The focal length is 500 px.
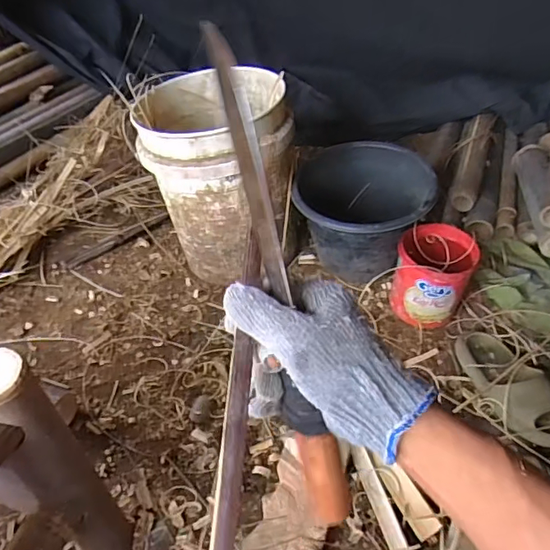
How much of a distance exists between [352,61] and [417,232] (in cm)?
72.3

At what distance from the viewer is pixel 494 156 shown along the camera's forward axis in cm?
123.6

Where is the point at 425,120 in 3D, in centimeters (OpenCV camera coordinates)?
(41.9, -43.1, 137.9)

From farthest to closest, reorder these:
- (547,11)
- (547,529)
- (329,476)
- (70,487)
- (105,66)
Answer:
(105,66)
(547,11)
(70,487)
(329,476)
(547,529)

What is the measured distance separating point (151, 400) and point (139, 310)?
0.236 m

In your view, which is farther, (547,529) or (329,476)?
(329,476)

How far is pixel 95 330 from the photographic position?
1.028 meters

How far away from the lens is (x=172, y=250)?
119.9 centimetres

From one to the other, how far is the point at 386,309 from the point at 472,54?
29.49 inches

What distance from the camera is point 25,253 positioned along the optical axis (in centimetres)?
114.7

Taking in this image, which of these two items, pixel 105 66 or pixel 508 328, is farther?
pixel 105 66

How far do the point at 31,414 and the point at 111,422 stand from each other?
414 millimetres

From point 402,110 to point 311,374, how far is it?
128.0 centimetres

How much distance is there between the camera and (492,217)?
1090 mm

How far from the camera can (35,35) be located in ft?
4.886

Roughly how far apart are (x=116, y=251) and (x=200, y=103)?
0.407 metres

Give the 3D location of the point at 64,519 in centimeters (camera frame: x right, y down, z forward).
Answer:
(-24.7, 28.7, 58.1)

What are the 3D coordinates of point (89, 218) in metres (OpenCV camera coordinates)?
(-0.472, -0.143, 1.262)

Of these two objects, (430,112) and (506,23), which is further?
(430,112)

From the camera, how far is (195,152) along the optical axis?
854 millimetres

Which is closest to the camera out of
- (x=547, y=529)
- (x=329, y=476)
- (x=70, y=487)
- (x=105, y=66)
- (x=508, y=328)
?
(x=547, y=529)

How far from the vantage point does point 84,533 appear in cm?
61.2

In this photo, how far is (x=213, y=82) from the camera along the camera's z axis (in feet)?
3.443
